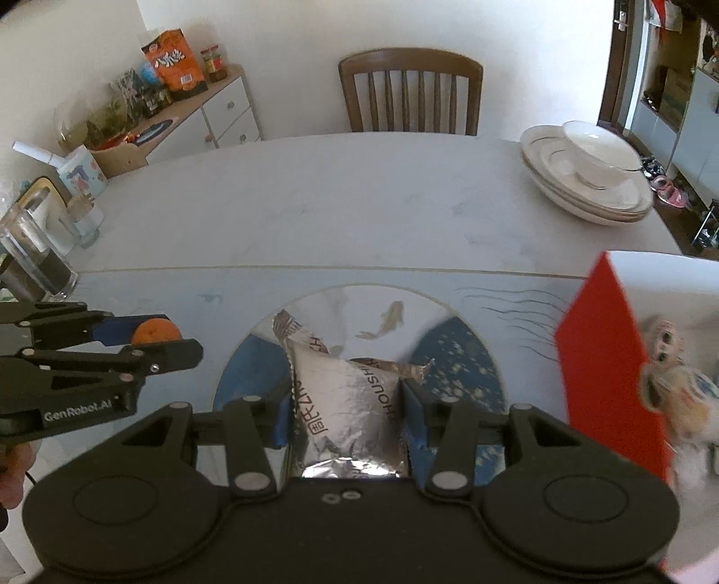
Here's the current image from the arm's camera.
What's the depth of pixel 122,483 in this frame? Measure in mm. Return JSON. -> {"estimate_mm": 46}
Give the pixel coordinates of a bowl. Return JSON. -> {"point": [589, 175]}
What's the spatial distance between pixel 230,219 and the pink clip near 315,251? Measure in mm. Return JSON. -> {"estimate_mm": null}
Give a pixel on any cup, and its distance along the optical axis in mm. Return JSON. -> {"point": [83, 220], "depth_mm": 461}
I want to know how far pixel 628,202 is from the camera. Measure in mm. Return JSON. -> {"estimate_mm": 300}
